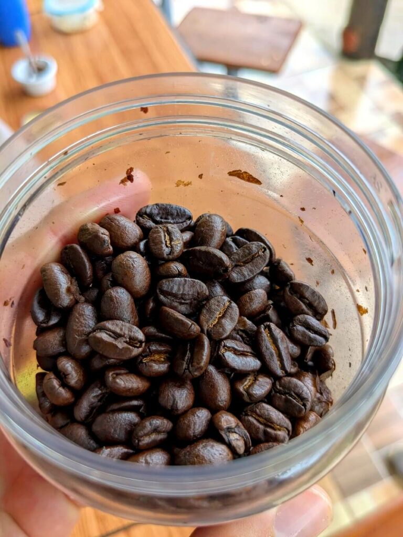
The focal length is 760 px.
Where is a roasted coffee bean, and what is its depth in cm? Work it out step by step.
Pixel: (204, 453)
Endpoints: (175, 455), (230, 451)
Size in the image = sqrt((230 - 175)^2 + (455 - 451)^2) = 55 px
Real size: about 1.1 cm
Distance = focal length * real size / size in the image = 760 * 1.1 / 55 = 15.2 cm
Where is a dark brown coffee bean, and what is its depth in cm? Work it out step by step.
Pixel: (117, 340)
Endpoints: (89, 335), (143, 344)
Size in the image = sqrt((143 - 89)^2 + (344 - 335)^2) = 55 px
Real size: about 1.2 cm
Distance = focal length * real size / size in the image = 760 * 1.2 / 55 = 16.6 cm
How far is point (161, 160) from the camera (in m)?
0.196
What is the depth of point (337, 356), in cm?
17.5
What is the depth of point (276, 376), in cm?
16.5
